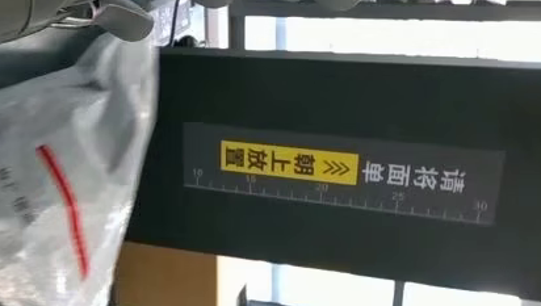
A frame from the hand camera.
Q1. Given the point at (532, 202) and the point at (155, 159), return the one farther from the camera. Answer in JSON.
A1. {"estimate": "point at (155, 159)"}

Q2. Given the point at (540, 88) and the point at (219, 155), return the one farther from the camera. Answer in JSON.
A2. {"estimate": "point at (219, 155)"}

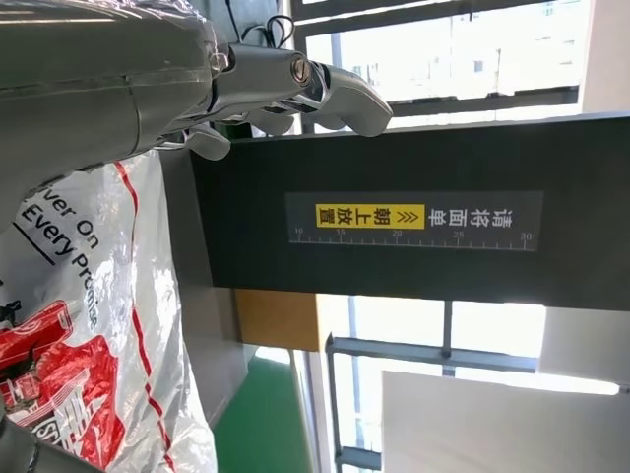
Q3. Given the point at (319, 218) and the point at (550, 199), return the one farther from the camera. Answer in JSON.
A3. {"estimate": "point at (319, 218)"}

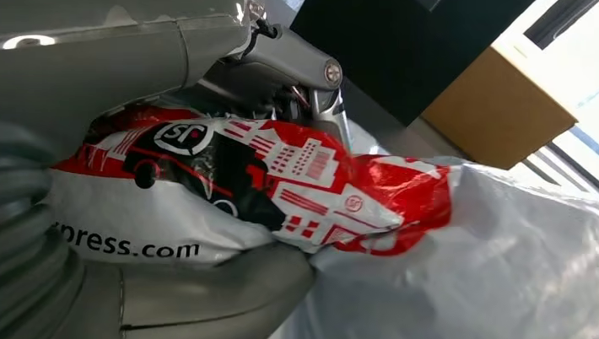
Q4. Given the point at (515, 92) and the point at (484, 2), return the one farther from the camera. Answer in JSON.
A4. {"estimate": "point at (515, 92)"}

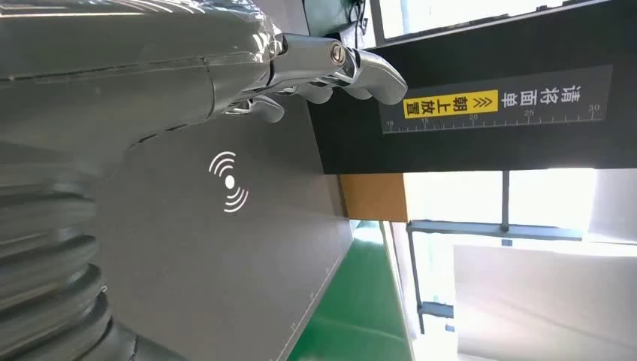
Q5. Given the point at (582, 141) and the point at (599, 16), return the one farther from the camera. Answer in JSON.
A5. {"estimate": "point at (582, 141)"}

